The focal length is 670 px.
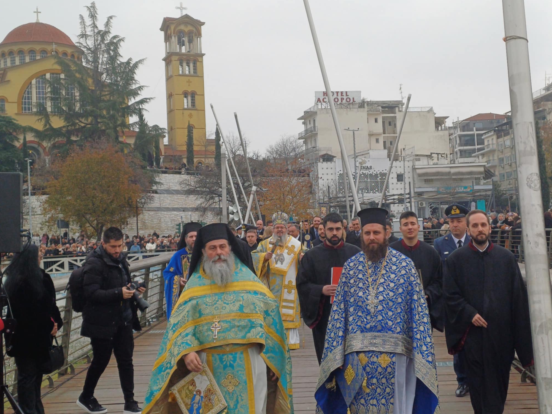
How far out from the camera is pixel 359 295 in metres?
4.98

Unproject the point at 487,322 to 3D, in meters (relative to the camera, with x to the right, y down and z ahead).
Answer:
(1.74, 0.95, 5.54)

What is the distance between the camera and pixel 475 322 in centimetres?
550

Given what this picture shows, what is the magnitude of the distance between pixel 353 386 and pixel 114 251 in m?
2.89

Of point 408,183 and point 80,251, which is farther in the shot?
point 408,183

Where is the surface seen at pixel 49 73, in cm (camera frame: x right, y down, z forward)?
(-2572, -1520, 7620)

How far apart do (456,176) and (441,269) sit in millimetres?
61809

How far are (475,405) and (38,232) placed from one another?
54714mm

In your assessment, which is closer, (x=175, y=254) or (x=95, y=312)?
(x=95, y=312)

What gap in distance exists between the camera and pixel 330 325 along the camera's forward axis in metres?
5.06

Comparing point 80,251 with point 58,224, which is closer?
point 80,251

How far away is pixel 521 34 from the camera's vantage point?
12.1ft

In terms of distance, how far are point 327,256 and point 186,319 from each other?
2086 millimetres

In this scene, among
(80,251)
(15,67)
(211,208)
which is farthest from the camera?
(15,67)

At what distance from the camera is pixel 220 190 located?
5937 cm

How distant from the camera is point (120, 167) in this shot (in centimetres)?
4673

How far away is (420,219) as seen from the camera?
34510mm

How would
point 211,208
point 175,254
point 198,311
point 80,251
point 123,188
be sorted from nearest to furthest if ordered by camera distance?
point 198,311
point 175,254
point 80,251
point 123,188
point 211,208

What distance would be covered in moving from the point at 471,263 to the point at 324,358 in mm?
1634

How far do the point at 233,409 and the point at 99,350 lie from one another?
2332 millimetres

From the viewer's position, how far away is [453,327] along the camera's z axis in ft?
18.7

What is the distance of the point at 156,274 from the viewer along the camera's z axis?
16530 millimetres

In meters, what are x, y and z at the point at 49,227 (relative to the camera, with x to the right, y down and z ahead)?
(-16.71, 1.50, 49.51)
